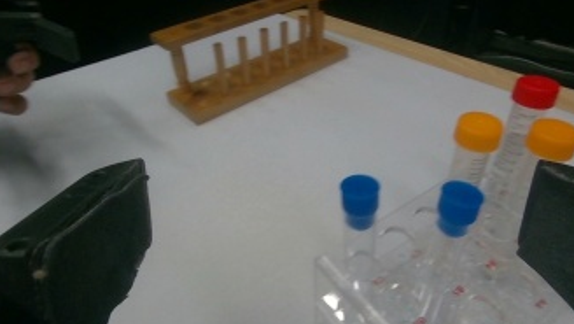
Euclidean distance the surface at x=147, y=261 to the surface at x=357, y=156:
199 millimetres.
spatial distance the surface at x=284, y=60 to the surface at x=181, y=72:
123 millimetres.
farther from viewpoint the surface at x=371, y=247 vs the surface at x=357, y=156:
The surface at x=357, y=156.
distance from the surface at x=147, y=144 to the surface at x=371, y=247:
286 millimetres.
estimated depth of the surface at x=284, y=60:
459 millimetres.
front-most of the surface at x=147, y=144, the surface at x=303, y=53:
The surface at x=147, y=144.
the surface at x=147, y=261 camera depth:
276 millimetres.
